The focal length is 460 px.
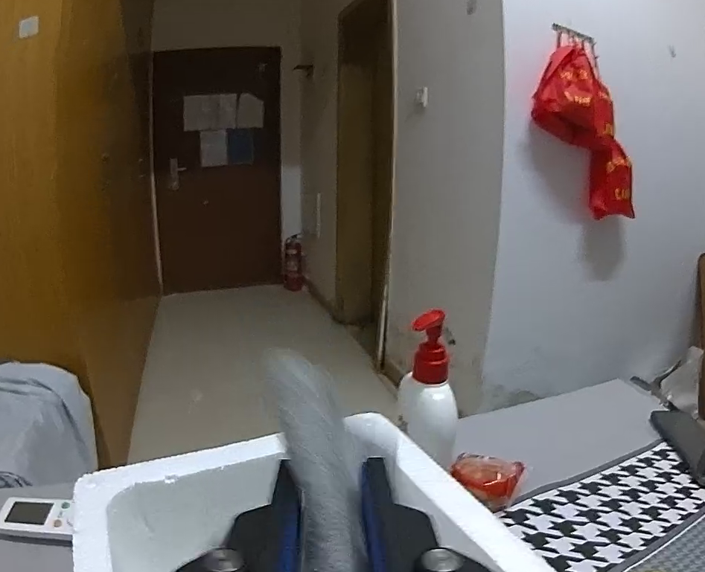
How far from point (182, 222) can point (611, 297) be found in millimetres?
3089

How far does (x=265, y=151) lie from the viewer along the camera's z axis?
11.733ft

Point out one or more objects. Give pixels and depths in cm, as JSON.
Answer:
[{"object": "grey knitted cloth", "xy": [322, 543], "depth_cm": 8.0}, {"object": "foam box", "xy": [147, 492], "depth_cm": 19.3}, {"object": "remote", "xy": [32, 518], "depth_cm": 30.7}]

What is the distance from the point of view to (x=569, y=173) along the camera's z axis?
1.39m

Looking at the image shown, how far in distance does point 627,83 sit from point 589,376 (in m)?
1.18

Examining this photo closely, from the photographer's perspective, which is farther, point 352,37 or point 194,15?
point 194,15

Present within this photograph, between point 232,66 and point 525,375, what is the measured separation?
3149 mm

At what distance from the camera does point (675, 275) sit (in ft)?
5.71

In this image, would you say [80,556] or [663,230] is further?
[663,230]

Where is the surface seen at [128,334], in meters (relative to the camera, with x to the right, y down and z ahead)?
(-1.025, 0.198, 1.919)

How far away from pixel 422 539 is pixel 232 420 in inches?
75.37

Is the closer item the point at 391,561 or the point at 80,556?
the point at 391,561

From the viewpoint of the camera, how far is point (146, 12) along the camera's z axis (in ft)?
8.51

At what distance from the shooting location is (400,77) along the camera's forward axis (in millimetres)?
1882

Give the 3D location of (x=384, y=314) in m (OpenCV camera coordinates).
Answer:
(0.157, 0.138, 2.250)

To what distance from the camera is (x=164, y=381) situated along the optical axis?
215.1 cm

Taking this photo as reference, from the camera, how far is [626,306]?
5.424 ft

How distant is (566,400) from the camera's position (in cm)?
58.6
